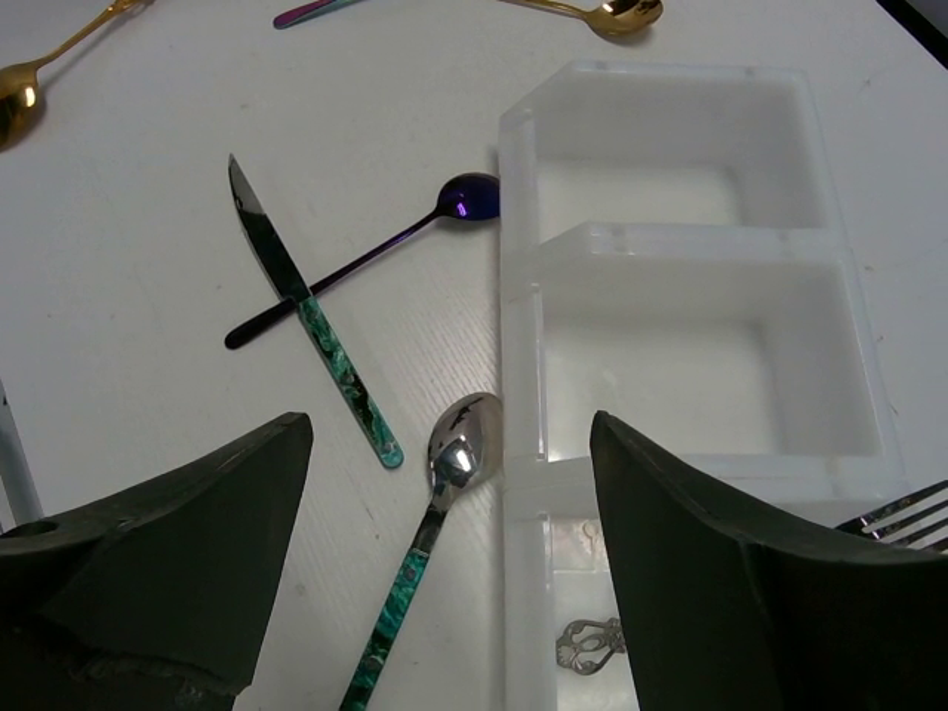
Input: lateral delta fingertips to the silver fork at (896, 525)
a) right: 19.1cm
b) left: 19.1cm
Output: a
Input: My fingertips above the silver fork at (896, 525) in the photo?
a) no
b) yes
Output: b
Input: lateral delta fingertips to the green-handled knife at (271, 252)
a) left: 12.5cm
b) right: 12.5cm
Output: a
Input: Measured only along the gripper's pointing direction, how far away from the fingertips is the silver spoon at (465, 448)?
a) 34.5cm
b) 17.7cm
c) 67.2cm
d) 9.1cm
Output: d
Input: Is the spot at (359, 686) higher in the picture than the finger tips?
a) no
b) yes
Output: a
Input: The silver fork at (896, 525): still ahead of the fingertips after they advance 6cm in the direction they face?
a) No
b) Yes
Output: a
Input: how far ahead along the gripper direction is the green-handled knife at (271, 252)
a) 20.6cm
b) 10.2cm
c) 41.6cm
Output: a
